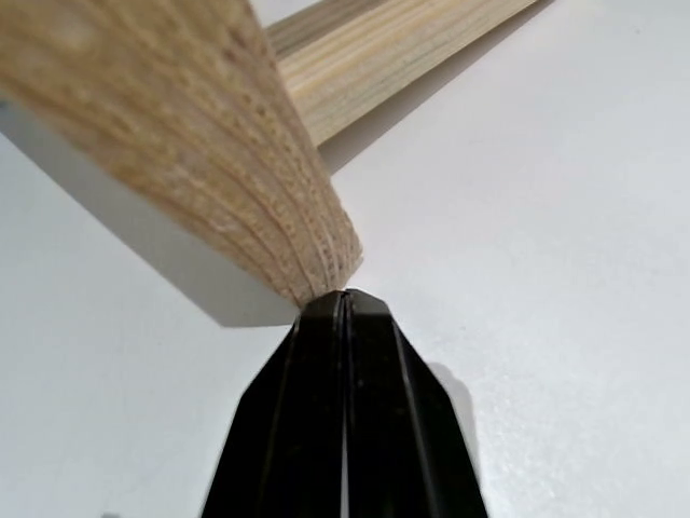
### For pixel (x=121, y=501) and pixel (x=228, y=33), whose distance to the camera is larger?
pixel (x=121, y=501)

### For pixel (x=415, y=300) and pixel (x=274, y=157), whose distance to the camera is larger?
pixel (x=415, y=300)

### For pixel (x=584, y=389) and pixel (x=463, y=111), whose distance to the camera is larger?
pixel (x=463, y=111)

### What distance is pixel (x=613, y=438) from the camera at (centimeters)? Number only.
7.7

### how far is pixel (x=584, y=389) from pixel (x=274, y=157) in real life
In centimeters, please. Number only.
9.3

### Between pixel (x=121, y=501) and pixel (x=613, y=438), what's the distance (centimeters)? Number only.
12.4

